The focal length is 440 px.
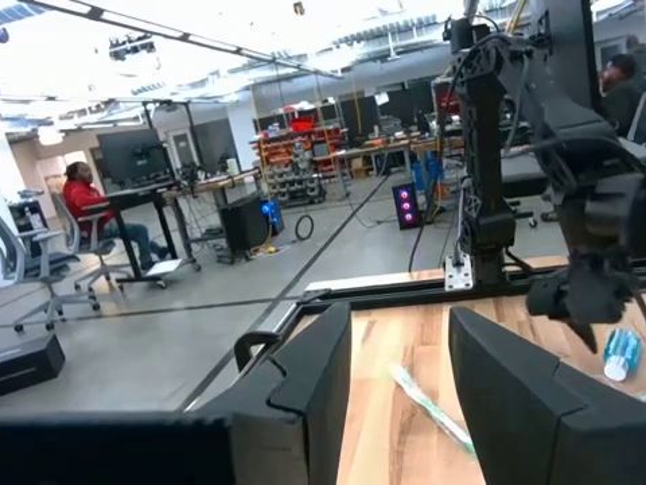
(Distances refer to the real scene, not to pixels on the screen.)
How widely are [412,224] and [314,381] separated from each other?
11.663 ft

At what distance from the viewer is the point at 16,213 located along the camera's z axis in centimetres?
376.0

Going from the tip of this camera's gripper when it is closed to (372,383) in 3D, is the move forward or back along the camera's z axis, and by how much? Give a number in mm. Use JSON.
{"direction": "forward", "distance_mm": 373}

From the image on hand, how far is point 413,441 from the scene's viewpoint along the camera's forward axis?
394mm

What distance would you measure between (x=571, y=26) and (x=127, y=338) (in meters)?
2.74

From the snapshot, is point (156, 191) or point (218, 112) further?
point (218, 112)

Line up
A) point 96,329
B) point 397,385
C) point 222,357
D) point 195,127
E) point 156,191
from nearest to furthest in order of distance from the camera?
point 397,385
point 222,357
point 96,329
point 156,191
point 195,127

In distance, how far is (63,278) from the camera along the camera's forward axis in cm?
390.8

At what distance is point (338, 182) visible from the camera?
16.190ft

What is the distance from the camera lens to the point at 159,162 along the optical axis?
12.220 feet

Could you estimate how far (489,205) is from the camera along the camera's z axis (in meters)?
0.57

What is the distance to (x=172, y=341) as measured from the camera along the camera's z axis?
98.48 inches

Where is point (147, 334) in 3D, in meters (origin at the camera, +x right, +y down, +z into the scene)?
(-1.026, 0.544, 2.647)

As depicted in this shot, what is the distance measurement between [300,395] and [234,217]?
3707mm

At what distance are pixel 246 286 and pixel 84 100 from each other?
2.96 meters

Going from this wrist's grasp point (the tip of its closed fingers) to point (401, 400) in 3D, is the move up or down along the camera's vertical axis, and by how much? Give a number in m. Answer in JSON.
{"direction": "down", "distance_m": 0.145}

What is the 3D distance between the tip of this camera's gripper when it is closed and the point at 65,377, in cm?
274.1

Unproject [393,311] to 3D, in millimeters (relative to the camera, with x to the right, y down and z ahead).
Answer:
(101, 99, 613)

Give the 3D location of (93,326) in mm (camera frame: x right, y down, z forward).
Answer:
(-1472, 544, 2926)

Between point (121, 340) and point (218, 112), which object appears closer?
point (121, 340)

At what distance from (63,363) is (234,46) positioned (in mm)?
3345

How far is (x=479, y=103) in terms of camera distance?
20.24 inches

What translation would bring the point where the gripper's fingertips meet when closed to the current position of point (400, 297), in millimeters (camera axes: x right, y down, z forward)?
(95, 60, 525)

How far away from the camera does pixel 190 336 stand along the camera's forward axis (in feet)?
8.23

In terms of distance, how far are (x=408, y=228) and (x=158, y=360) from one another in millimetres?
2052

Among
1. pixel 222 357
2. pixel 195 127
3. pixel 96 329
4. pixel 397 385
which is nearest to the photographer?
pixel 397 385

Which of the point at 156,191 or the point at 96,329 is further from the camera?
the point at 156,191
